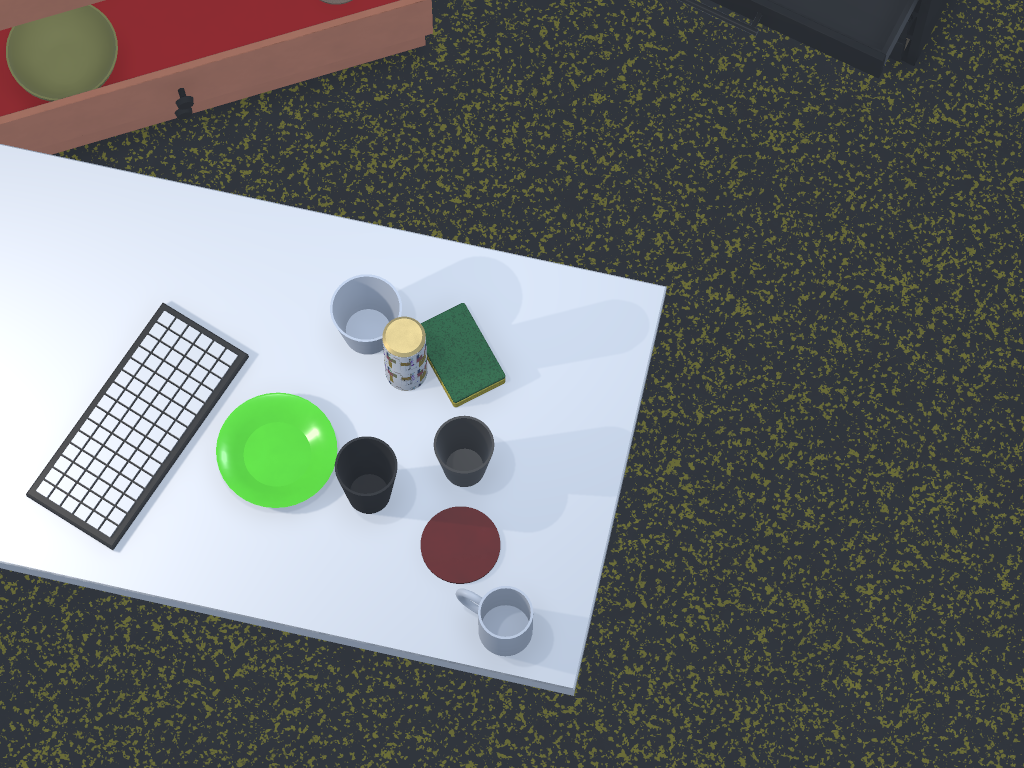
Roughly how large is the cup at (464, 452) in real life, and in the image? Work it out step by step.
Real span ≈ 8.7 cm
Endpoints: (464, 416), (464, 486)
Span in pixels = 486 − 416 = 70 px
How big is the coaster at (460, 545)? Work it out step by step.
Real span ≈ 9.6 cm
Endpoints: (421, 545), (499, 545)
Span in pixels = 499 − 421 = 78 px
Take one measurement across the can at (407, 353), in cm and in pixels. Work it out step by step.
Real span ≈ 5.1 cm
Endpoints: (384, 355), (426, 352)
Span in pixels = √((426 − 384)² + (355 − 352)²) = 42 px
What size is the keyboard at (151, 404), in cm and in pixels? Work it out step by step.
Real span ≈ 30.1 cm
Endpoints: (69, 522), (205, 328)
Span in pixels = √((205 − 69)² + (522 − 328)²) = 237 px
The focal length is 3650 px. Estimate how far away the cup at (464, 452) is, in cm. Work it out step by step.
Depth = focal length × real span ÷ span in pixels = 3650 × 8.7 ÷ 70 = 453.6 cm
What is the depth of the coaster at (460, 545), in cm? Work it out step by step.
Depth = focal length × real span ÷ span in pixels = 3650 × 9.6 ÷ 78 = 449.2 cm
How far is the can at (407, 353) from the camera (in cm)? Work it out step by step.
Depth = focal length × real span ÷ span in pixels = 3650 × 5.1 ÷ 42 = 443.2 cm
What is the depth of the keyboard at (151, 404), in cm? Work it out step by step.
Depth = focal length × real span ÷ span in pixels = 3650 × 30.1 ÷ 237 = 463.6 cm
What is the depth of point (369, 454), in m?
4.49
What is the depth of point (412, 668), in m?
5.41
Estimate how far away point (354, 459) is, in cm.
449.4
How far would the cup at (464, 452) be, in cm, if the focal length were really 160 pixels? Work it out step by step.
Depth = focal length × real span ÷ span in pixels = 160 × 8.7 ÷ 70 = 19.9 cm
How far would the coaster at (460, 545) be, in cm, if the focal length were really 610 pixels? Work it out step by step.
Depth = focal length × real span ÷ span in pixels = 610 × 9.6 ÷ 78 = 75.1 cm
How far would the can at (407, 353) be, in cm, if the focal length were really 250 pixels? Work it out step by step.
Depth = focal length × real span ÷ span in pixels = 250 × 5.1 ÷ 42 = 30.4 cm
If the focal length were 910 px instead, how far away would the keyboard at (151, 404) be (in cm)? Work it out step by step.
Depth = focal length × real span ÷ span in pixels = 910 × 30.1 ÷ 237 = 115.6 cm
